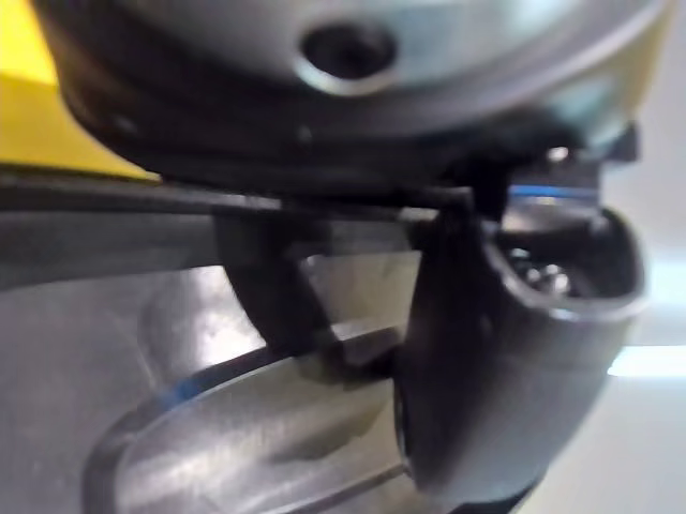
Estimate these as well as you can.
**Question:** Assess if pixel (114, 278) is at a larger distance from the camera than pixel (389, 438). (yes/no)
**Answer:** no

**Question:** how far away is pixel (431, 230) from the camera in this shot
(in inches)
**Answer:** Roughly 2.9 in.

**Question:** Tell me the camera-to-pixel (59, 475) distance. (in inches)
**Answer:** Roughly 3.2 in from the viewpoint.

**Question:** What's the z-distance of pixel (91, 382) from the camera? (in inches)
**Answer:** I'd say 3.2 in.

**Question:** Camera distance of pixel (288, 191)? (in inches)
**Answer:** The camera is 2.6 in from pixel (288, 191).

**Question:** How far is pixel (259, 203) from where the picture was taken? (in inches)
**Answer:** 2.7 in or so.

